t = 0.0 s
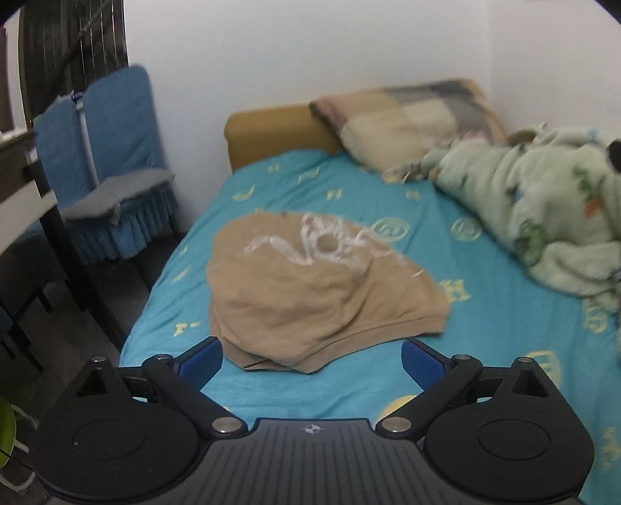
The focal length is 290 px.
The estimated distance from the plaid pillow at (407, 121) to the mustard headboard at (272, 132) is 46 cm.
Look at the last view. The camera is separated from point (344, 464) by 5 cm.
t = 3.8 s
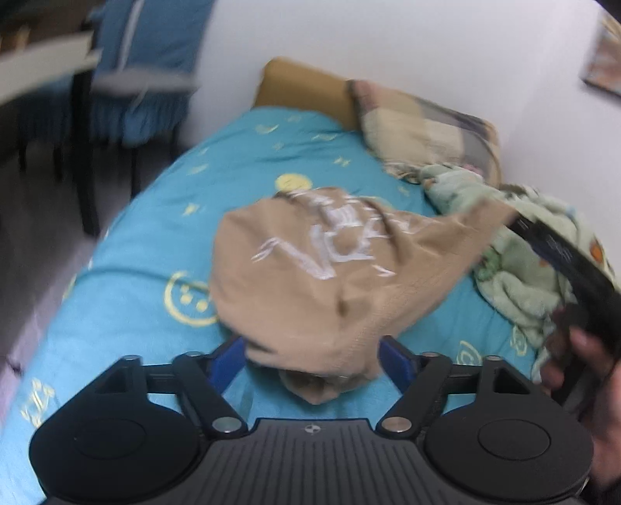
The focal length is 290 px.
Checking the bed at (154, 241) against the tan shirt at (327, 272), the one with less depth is the tan shirt.
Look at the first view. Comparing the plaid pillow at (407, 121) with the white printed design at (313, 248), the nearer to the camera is the white printed design.
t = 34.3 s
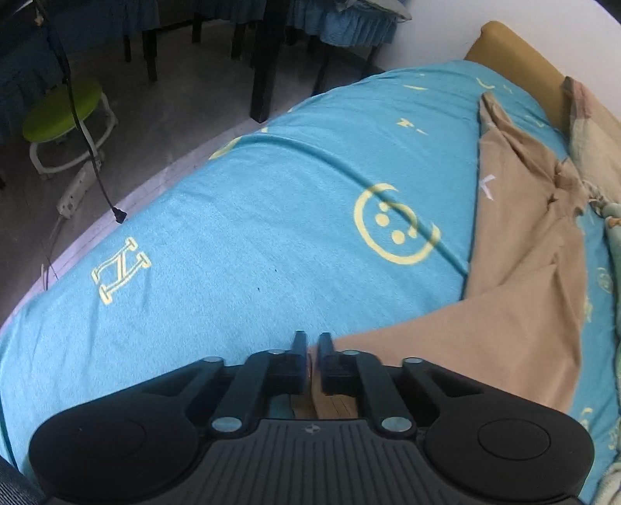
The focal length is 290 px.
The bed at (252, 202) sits 21 cm from the camera.
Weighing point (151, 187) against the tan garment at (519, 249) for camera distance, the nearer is the tan garment at (519, 249).
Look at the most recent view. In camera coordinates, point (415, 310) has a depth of 20 cm.
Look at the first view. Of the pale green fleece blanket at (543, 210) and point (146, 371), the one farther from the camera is the pale green fleece blanket at (543, 210).
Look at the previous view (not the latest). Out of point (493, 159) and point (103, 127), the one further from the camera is point (493, 159).
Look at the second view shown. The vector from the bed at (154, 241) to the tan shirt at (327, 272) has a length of 25 cm.
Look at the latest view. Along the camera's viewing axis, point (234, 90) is 87 cm out.
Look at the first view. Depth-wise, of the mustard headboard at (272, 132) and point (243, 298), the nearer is point (243, 298).
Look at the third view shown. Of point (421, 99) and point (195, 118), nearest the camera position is point (421, 99).
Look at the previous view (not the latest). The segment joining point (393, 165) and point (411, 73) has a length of 51 cm.
